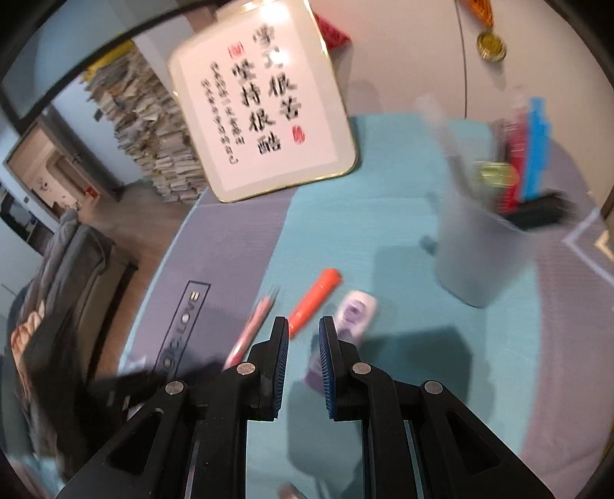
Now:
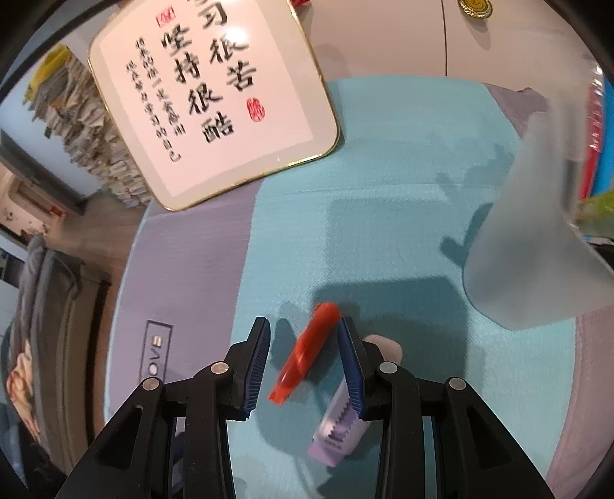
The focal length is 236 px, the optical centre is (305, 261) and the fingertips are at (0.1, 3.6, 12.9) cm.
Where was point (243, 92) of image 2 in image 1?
[290, 121]
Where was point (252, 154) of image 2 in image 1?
[292, 167]
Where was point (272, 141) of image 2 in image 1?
[308, 159]
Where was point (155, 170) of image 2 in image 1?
[215, 168]
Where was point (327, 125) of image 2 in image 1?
[348, 151]
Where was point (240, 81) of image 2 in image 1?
[289, 112]
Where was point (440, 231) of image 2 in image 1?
[422, 231]
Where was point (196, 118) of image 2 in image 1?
[254, 134]
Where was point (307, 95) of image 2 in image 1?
[335, 128]
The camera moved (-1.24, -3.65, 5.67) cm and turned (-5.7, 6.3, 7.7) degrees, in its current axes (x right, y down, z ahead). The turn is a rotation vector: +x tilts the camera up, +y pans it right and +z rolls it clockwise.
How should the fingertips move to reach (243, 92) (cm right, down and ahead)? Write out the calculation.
Match in image 1: (290, 121)
Lens distortion: too large to triangulate
Estimated depth ≈ 14.4 cm
Right of the camera ≈ -4.8 cm
Down from the camera ≈ -13.1 cm
From the fingertips = (right, down, depth) - fingertips = (-4.8, -13.1, 14.4) - (0.1, 3.6, 12.9) = (-4.9, -16.7, 1.5) cm
Would closing now pinch that exact spot? no
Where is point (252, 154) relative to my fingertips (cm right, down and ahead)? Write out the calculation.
Match in image 1: (292, 167)
Lens distortion: too large to triangulate
Estimated depth ≈ 17.9 cm
Right of the camera ≈ -4.4 cm
Down from the camera ≈ -9.0 cm
From the fingertips = (right, down, depth) - fingertips = (-4.4, -9.0, 17.9) - (0.1, 3.6, 12.9) = (-4.5, -12.6, 5.0) cm
Would closing now pinch that exact spot? no
